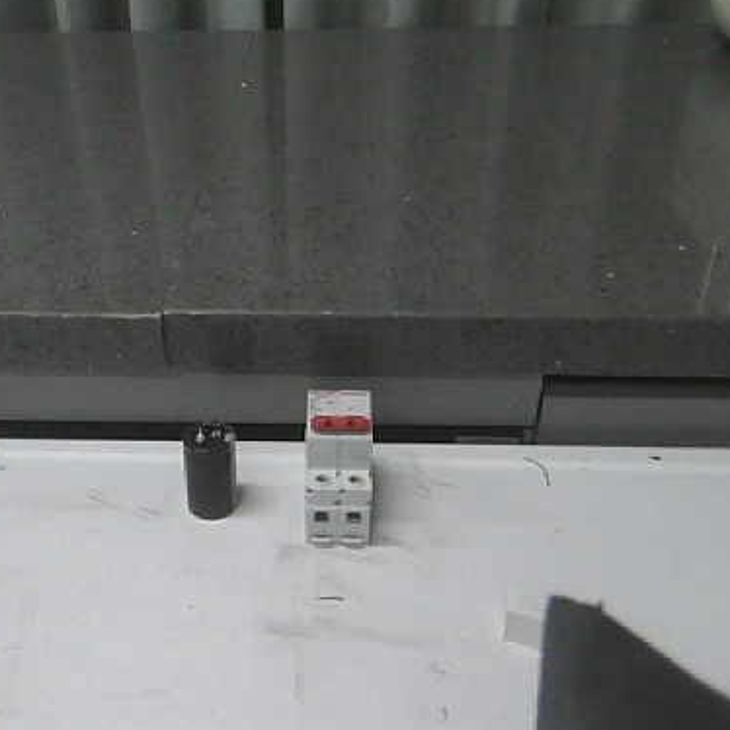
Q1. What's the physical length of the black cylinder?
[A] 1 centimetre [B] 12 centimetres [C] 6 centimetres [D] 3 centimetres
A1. C

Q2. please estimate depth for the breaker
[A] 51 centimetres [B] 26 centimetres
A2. A

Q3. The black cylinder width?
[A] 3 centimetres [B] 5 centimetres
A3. A

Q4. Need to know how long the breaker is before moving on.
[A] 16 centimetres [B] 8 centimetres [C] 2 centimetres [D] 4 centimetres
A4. B

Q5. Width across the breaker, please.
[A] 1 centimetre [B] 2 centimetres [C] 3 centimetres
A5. C

